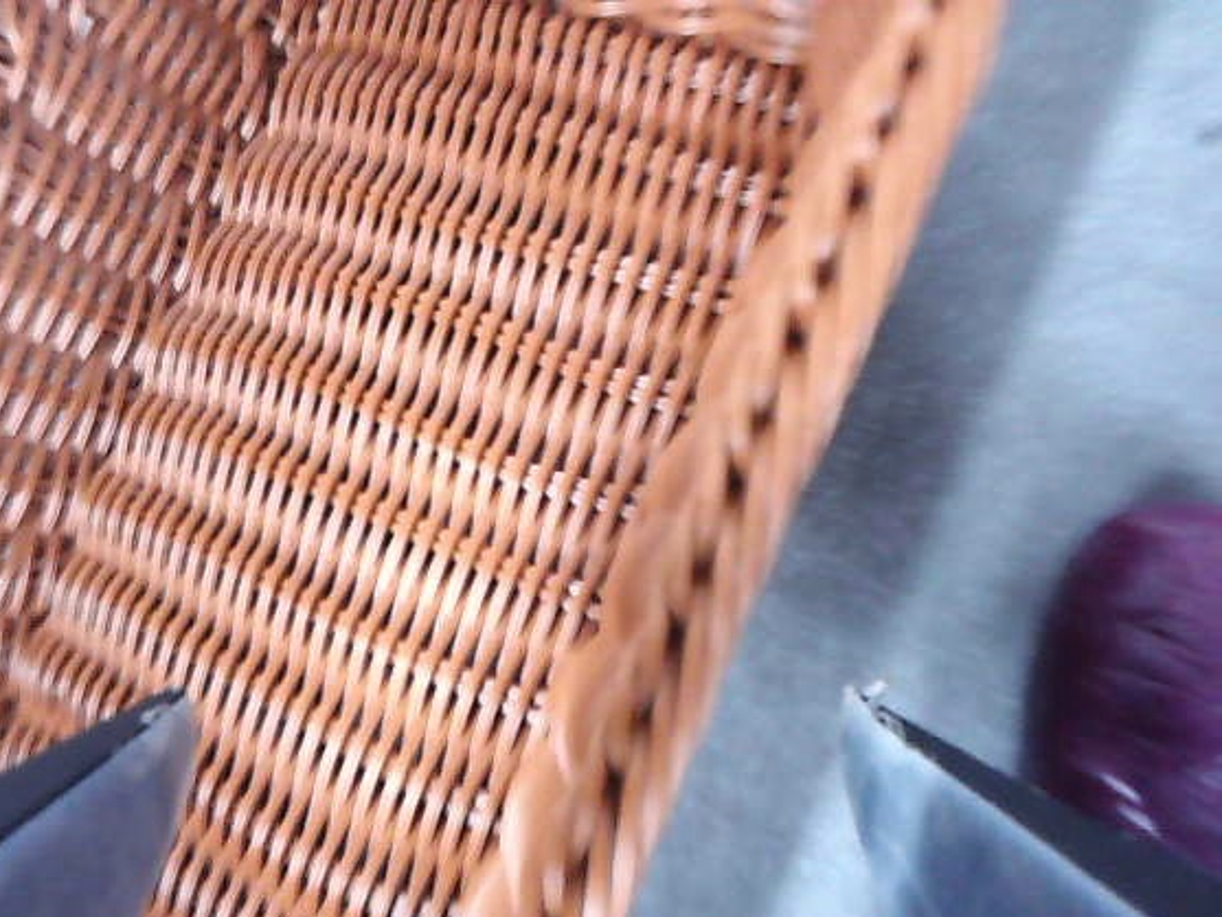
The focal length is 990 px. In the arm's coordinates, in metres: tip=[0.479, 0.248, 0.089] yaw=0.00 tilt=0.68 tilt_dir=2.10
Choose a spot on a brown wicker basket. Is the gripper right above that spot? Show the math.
Brown wicker basket: pixel (360, 371)
Spot straight below the gripper: (652, 719)
Offset right in the picture: about -0.063 m
Offset up in the picture: about 0.074 m
Picture right, in the arm's axes = (cos(yaw), sin(yaw)) = (cos(0.00), sin(0.00)) = (1.000, 0.000)
Picture up, in the arm's axes = (-sin(yaw), cos(yaw)) = (0.000, 1.000)
Move = offset right * picture right + offset up * picture up = -0.063 * (1.000, 0.000) + 0.074 * (0.000, 1.000) = (-0.063, 0.074) m
New position = tip + move = (0.479, 0.248) + (-0.063, 0.074) = (0.416, 0.322) m
Distance to move = sqrt((-0.063)^2 + 0.074^2) = 0.097 m
Lined up (within 0.02 m)? 0.097 >= 0.02, so no
